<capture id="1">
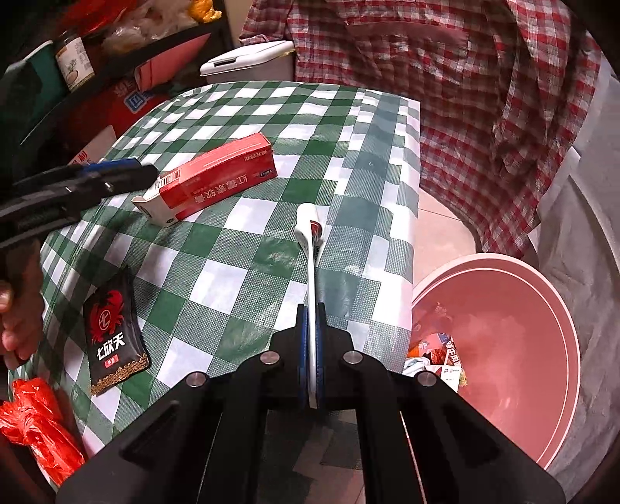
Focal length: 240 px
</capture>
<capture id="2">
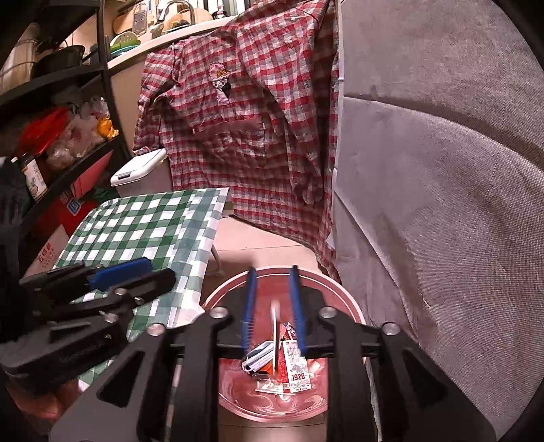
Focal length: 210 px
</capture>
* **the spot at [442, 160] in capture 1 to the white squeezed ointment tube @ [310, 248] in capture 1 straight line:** 0.537 meters.
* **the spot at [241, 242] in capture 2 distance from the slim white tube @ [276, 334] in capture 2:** 0.437 meters.
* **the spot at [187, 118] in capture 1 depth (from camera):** 0.280 meters.
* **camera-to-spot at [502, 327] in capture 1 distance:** 0.214 meters.
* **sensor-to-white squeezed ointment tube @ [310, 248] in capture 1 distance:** 0.124 meters.
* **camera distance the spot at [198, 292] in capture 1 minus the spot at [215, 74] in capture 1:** -0.279 meters.
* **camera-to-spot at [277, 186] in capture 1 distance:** 0.181 meters.
